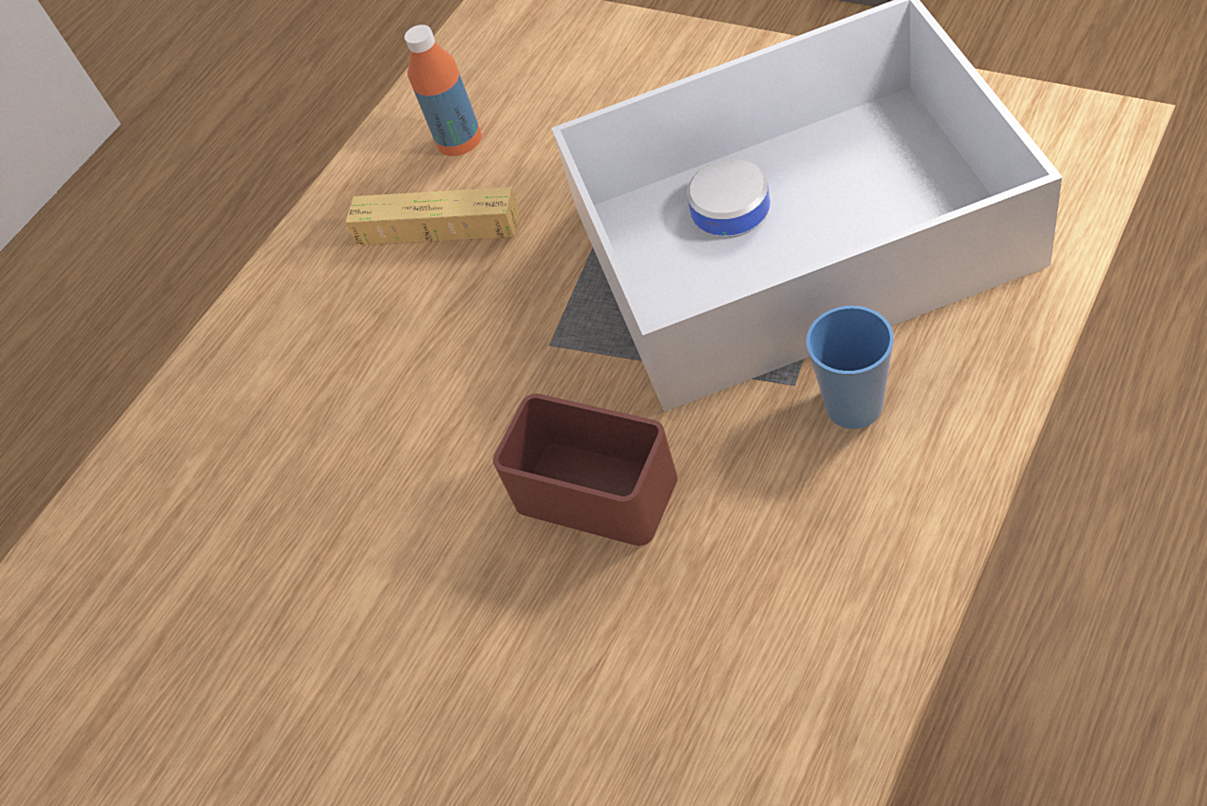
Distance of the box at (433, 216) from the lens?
Approx. 1.38 m.

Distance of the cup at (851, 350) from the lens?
Approx. 1.15 m.

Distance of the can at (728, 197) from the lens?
Approx. 1.31 m.

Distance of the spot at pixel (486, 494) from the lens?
Approx. 1.20 m.

